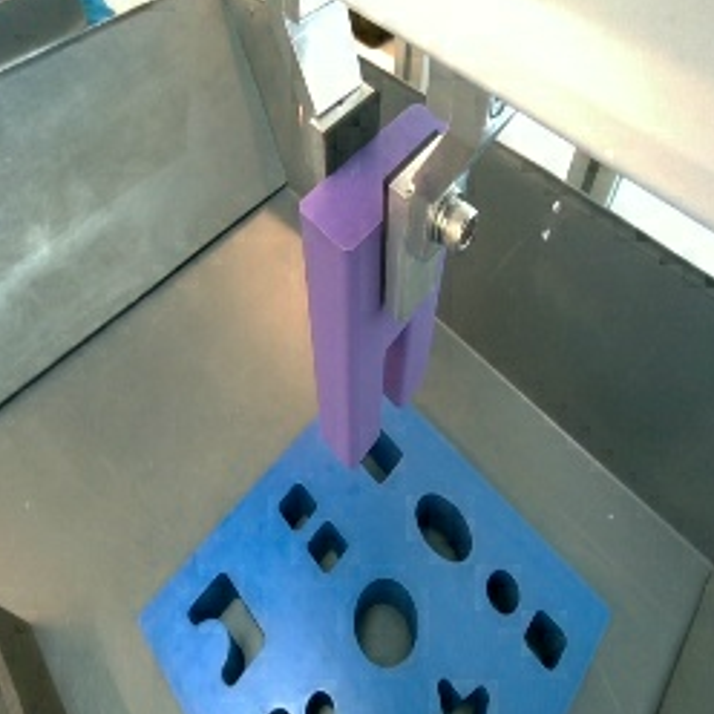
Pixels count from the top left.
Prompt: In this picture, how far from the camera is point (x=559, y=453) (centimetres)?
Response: 41.6 cm from the camera.

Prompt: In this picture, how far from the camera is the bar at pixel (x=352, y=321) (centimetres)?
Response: 13.9 cm from the camera.

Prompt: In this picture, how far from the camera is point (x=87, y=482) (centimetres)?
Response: 40.0 cm from the camera.

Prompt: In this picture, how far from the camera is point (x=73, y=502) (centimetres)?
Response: 39.2 cm from the camera.

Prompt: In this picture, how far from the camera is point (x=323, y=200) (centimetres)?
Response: 12.7 cm from the camera.

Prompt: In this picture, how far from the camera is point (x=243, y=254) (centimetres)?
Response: 53.4 cm from the camera.

